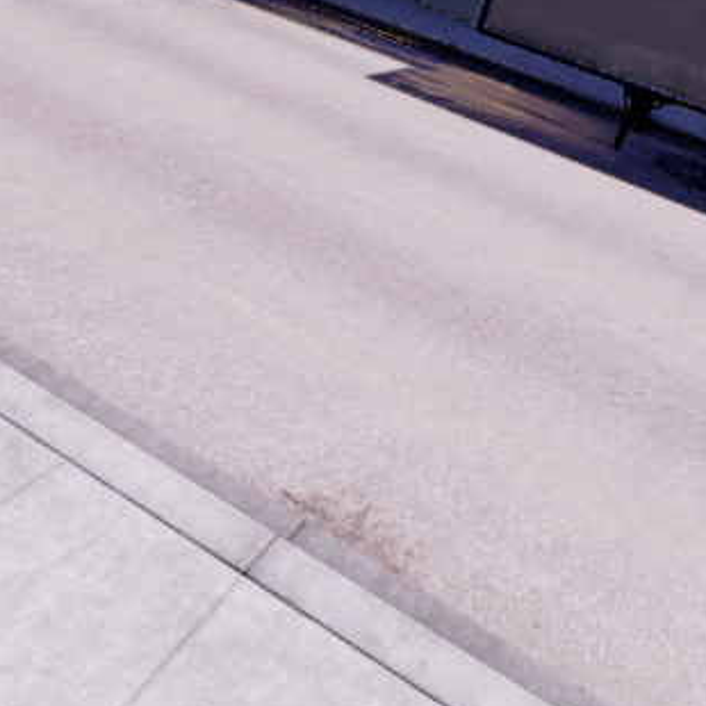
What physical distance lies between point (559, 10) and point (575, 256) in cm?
693

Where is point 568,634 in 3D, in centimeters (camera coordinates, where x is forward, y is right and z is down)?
(443, 129, 167)

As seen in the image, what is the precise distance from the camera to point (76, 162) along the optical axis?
796 cm

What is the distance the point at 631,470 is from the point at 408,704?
10.3ft

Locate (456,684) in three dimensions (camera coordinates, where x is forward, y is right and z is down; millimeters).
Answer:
(3658, 513, 1619)

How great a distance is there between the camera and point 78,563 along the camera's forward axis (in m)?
3.72

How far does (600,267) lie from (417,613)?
6.19 metres

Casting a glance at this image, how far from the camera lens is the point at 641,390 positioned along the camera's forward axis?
6.93 m

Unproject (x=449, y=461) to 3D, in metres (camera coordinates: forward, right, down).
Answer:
(5.44, 0.72, 0.79)

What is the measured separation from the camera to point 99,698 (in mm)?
3226

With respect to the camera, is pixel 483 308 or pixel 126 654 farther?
pixel 483 308

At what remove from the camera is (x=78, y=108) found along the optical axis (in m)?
9.26

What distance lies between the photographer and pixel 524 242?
920 cm

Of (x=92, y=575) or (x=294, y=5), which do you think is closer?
(x=92, y=575)

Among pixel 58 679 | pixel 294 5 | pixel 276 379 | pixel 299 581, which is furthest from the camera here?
pixel 294 5

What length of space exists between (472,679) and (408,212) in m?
6.36

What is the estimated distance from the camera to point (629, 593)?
4.81m

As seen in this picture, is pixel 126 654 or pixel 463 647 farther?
pixel 463 647

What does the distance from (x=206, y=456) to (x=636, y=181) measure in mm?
10564

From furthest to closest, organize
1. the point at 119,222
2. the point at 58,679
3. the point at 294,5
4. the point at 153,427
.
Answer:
1. the point at 294,5
2. the point at 119,222
3. the point at 153,427
4. the point at 58,679

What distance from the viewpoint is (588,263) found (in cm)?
916

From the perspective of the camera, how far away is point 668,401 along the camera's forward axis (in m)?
6.88

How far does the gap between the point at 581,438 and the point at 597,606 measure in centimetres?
171
